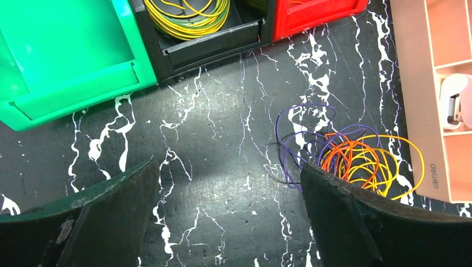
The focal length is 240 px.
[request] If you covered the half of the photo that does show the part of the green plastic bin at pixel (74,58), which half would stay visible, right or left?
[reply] right
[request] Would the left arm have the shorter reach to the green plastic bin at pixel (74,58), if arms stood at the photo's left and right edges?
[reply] yes
